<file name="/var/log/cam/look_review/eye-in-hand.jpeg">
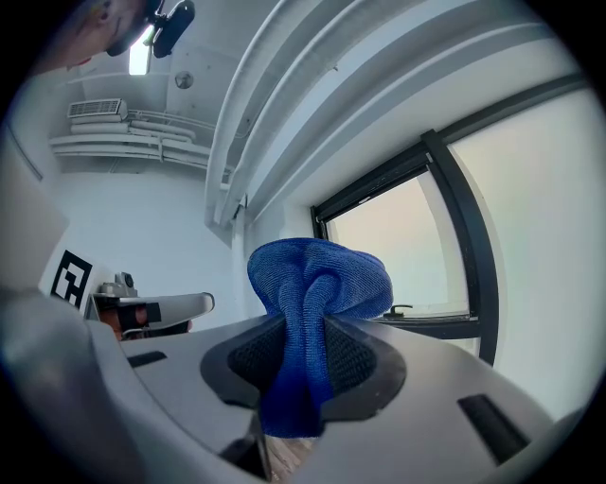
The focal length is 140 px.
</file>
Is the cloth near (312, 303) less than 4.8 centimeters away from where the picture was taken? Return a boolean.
false
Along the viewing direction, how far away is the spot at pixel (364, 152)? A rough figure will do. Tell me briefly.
Approximately 64 centimeters.
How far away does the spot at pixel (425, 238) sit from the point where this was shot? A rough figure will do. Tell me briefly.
Around 59 centimeters.
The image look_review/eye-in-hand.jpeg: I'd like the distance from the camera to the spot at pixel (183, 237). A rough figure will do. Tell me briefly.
It's about 138 centimeters away.
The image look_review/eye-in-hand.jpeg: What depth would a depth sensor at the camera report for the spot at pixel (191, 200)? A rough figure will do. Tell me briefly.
That's 151 centimeters.
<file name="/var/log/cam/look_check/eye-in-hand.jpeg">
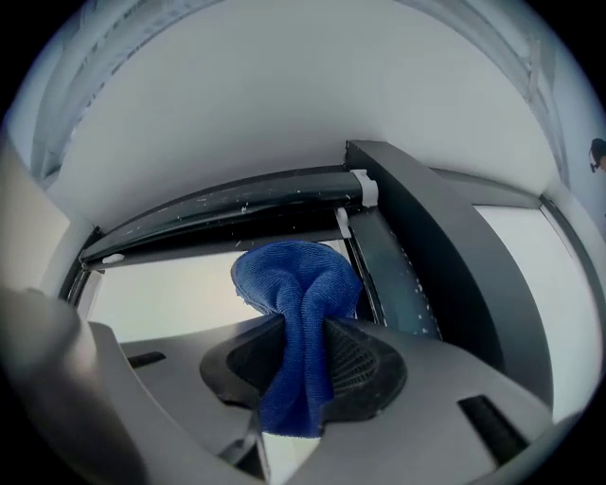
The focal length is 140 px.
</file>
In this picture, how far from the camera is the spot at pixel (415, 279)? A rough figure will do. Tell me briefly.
I'd estimate 9 centimeters.
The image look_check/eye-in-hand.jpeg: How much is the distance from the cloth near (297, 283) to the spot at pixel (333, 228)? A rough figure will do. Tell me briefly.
Around 6 centimeters, point to point.
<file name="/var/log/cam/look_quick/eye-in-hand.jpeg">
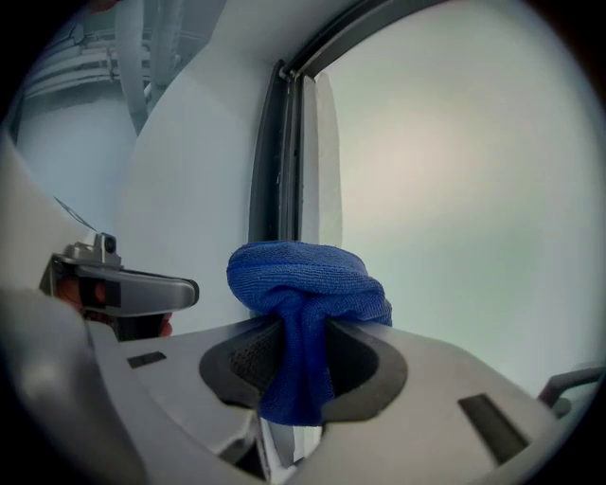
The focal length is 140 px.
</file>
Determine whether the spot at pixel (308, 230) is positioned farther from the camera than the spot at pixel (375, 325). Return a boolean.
true
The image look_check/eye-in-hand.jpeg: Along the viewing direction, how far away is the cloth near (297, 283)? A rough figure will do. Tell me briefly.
Its depth is about 10 centimeters.
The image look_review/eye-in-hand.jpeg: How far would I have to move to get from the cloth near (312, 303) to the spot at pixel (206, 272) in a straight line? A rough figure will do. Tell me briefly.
Somewhere around 180 centimeters.
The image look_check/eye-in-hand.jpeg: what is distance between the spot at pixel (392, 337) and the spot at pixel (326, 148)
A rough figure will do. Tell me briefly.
Around 26 centimeters, point to point.
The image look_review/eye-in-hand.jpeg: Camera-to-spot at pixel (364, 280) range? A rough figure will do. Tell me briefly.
That's 11 centimeters.
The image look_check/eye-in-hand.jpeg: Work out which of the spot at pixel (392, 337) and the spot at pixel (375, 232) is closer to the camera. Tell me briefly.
That would be the spot at pixel (392, 337).
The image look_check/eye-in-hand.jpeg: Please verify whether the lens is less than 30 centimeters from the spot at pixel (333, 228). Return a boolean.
true
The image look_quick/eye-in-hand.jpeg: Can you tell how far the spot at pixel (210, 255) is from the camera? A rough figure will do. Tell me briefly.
Estimated at 24 centimeters.
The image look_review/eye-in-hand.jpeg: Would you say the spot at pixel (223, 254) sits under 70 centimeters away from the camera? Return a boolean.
false
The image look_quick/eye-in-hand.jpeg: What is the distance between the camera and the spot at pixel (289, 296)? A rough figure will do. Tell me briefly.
9 centimeters, roughly.
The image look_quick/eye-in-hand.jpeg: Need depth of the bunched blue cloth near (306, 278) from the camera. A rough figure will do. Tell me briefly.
Somewhere near 9 centimeters.
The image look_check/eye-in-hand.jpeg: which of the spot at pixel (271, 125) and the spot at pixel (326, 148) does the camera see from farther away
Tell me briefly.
That's the spot at pixel (326, 148).
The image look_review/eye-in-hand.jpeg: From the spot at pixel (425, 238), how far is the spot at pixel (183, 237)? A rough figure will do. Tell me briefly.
The distance is about 217 centimeters.
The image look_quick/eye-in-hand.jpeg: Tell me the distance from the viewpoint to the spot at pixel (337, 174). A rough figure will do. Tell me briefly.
26 centimeters or so.
